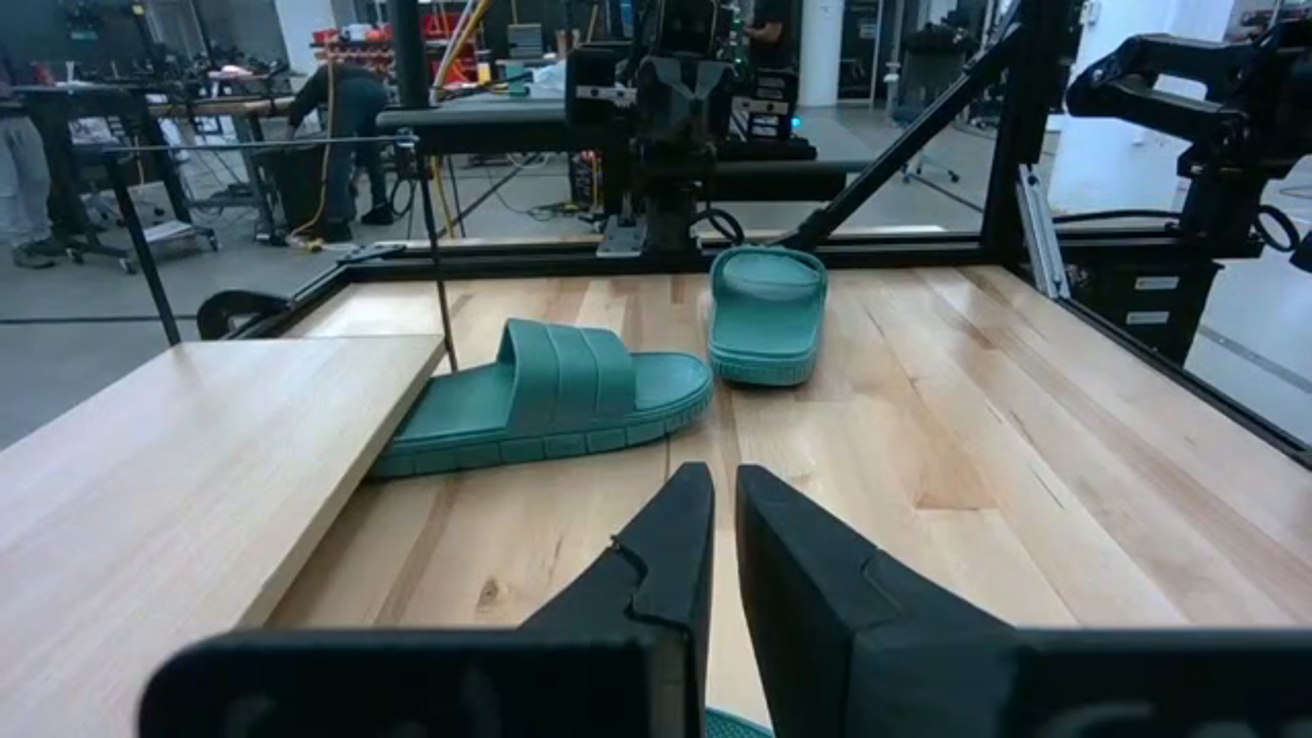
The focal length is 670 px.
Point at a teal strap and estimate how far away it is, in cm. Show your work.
Pixel: (562, 392)
Endpoints: (515, 375), (632, 375)
Size in the image = 632 - 515 = 117 px
Real size ≈ 6.0 cm
Depth = focal length * real size / size in the image = 670 * 6.0 / 117 = 34.4 cm
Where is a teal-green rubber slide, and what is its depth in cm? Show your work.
Pixel: (767, 279)
Endpoints: (714, 313), (822, 318)
Size in the image = sqrt((822 - 714)^2 + (318 - 313)^2) = 108 px
Real size ≈ 7.4 cm
Depth = focal length * real size / size in the image = 670 * 7.4 / 108 = 45.9 cm
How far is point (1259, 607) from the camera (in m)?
0.250
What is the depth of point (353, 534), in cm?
30.6
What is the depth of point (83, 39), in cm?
294.1
